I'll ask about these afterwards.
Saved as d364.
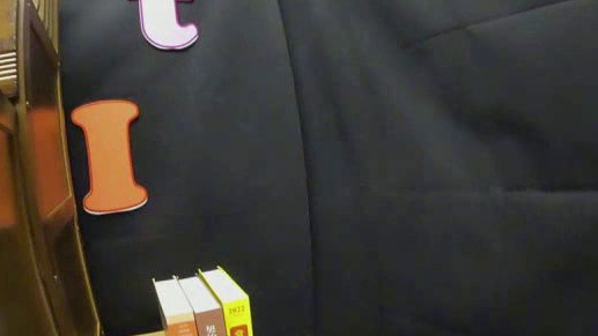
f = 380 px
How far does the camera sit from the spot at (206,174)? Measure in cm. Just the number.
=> 102.9
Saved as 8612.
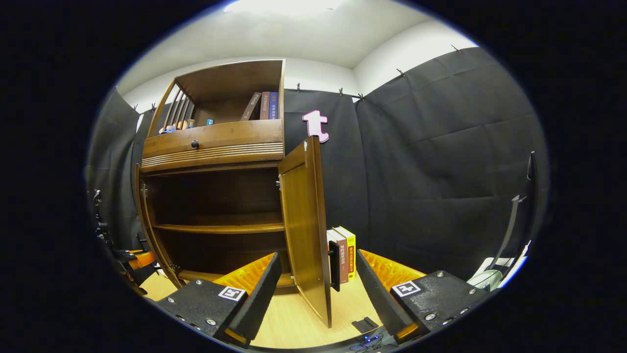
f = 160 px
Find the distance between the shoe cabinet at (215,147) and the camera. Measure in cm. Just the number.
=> 42.0
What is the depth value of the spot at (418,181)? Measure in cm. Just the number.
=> 84.9
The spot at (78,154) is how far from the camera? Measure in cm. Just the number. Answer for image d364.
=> 82.8
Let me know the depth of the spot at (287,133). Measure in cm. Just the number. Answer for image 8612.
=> 106.8
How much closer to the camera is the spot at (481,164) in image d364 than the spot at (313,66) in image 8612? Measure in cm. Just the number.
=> 117.6
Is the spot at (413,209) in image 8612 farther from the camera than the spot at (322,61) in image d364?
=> No
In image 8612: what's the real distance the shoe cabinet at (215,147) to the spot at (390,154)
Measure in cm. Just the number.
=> 110.3
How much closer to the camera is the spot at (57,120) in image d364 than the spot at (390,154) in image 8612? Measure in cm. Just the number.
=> 44.2
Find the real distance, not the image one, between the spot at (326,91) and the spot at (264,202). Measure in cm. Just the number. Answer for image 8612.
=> 123.8
